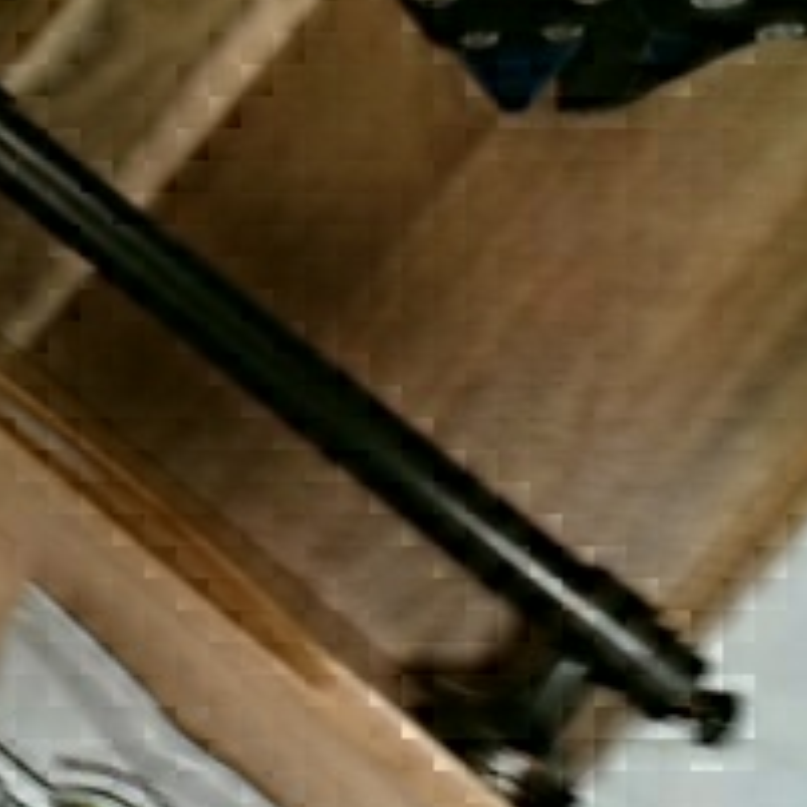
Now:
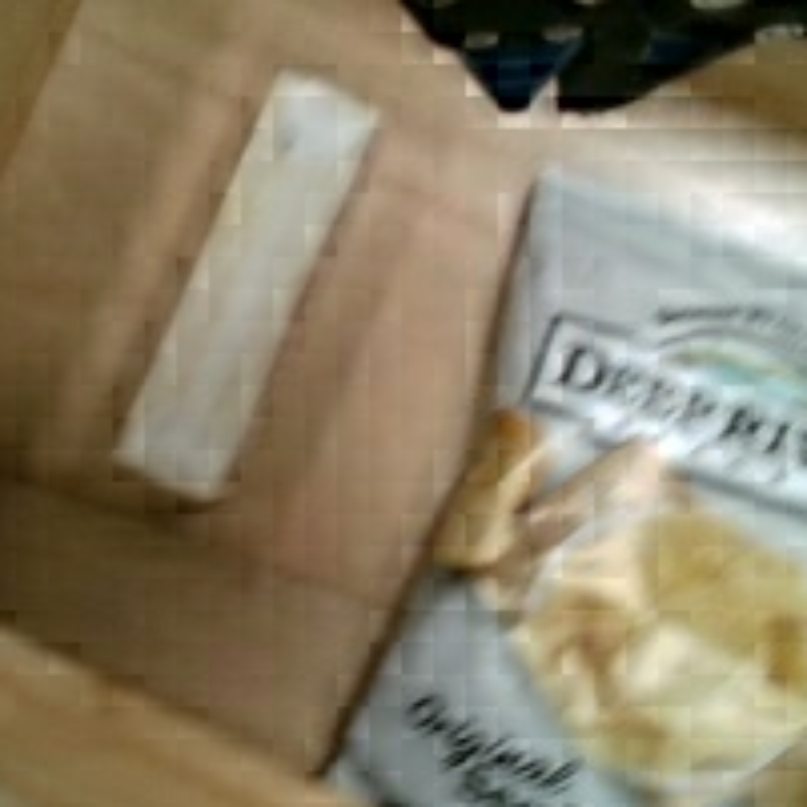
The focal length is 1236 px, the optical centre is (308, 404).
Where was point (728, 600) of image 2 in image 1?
out of view
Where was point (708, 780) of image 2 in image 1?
out of view
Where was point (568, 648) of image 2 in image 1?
out of view
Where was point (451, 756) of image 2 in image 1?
out of view
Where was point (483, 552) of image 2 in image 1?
out of view
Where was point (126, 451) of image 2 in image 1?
out of view
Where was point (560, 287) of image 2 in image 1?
out of view
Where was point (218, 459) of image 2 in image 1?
out of view
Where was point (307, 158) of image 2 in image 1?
out of view
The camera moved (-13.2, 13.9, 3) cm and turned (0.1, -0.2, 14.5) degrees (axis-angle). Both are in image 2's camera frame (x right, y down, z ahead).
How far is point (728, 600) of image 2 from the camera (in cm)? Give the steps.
Same point in image 1: out of view, so can't triangulate
Depth by eye ≈ 30.6 cm
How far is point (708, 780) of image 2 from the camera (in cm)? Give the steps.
Same point in image 1: out of view, so can't triangulate
Depth by eye ≈ 30.1 cm
